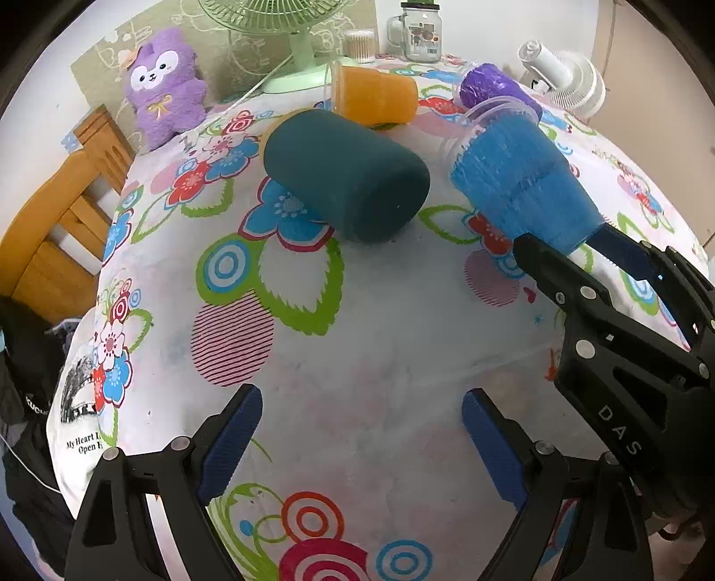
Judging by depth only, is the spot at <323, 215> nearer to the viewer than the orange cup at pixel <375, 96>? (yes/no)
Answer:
Yes
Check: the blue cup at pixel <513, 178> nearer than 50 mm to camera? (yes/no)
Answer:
No
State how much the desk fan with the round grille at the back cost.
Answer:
Can't tell from the photo.
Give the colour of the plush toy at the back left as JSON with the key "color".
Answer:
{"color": "purple"}
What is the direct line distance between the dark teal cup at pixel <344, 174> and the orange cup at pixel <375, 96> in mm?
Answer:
Around 135 mm
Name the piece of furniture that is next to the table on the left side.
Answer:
A wooden chair
